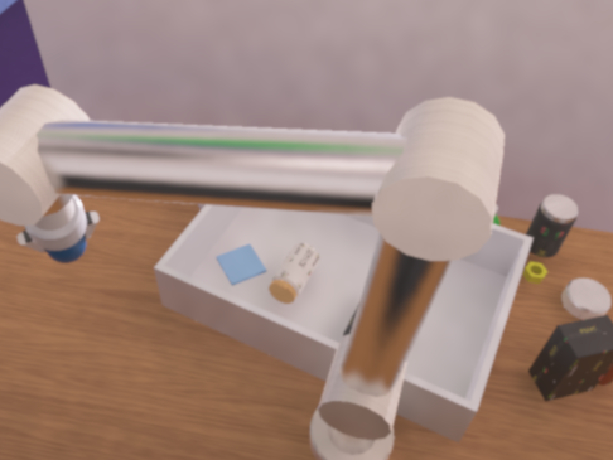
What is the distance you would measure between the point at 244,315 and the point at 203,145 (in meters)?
0.56

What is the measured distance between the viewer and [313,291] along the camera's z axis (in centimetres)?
126.1

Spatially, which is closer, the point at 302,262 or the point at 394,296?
the point at 394,296

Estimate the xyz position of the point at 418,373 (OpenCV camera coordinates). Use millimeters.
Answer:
(203, 262, 1154)

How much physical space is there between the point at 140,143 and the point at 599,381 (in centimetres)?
92.0

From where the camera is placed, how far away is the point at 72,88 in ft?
5.95

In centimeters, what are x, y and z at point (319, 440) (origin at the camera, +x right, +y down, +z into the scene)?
(2.1, 34.4, 102.7)

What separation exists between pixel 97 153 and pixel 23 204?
4.11 inches

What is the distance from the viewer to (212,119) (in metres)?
1.81

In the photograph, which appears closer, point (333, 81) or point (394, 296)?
point (394, 296)

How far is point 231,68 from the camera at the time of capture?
1674 mm

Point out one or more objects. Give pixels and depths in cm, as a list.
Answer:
- jar (294, 274): 121.4 cm
- tile (241, 264): 128.7 cm
- box (577, 357): 102.0 cm
- can (585, 299): 124.5 cm

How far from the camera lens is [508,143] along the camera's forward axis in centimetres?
171.4

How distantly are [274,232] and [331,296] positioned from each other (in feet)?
0.67

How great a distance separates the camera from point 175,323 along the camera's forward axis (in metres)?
1.20

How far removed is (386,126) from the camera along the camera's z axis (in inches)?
68.39

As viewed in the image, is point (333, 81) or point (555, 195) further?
point (333, 81)

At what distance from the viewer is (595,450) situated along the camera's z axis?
1.08 metres
